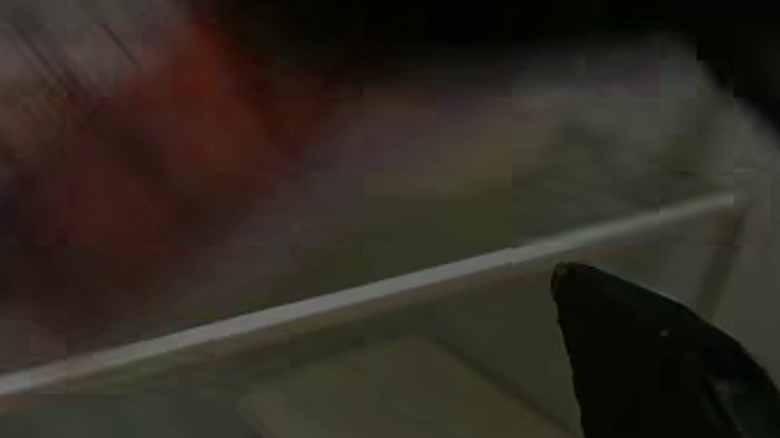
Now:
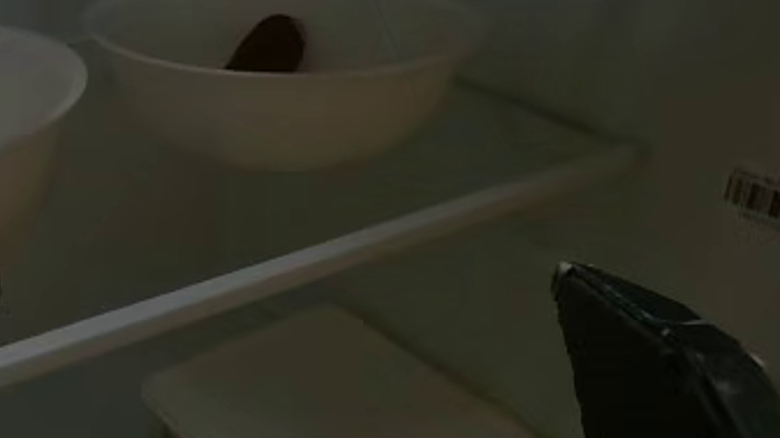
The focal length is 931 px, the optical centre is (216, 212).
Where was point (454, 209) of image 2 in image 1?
[568, 245]
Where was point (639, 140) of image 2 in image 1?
[745, 188]
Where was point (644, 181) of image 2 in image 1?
[747, 229]
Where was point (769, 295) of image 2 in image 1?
out of view
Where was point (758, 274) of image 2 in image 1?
out of view
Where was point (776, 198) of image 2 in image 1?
out of view
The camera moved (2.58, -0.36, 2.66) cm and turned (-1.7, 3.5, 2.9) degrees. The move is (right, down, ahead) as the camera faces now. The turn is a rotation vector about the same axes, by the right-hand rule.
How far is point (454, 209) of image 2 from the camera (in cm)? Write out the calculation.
In image 1: (568, 245)
Lens distortion: small
With the camera's turn undone = (568, 245) rotated by (1.7, -3.5, -2.9) degrees = (505, 201)
Shift in x = 505 - 454 = 51 px
Pixels from centre = 505 - 216 = 289 px
Depth = (focal length * move right - pixels from centre * move ahead) / shift = (931 * 2.58 - 289 * 2.66) / 51 = (2401.98 - 768.74) / 51 = 1633.24 / 51 = 32.0 cm
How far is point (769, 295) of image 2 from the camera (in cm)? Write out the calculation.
In image 1: out of view, so can't triangulate
Estimated depth: about 34.5 cm
